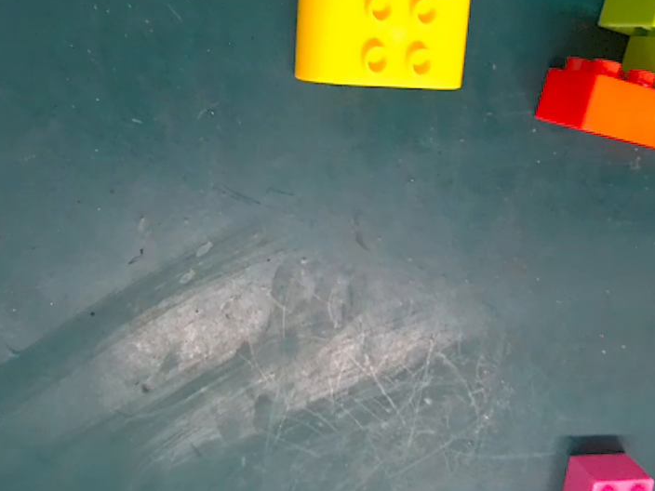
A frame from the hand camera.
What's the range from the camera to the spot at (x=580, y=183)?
Roughly 268 mm
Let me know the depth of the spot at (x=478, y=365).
Roughly 282 mm
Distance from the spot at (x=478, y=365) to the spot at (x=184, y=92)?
Roughly 166 mm
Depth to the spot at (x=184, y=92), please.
Roughly 217 mm
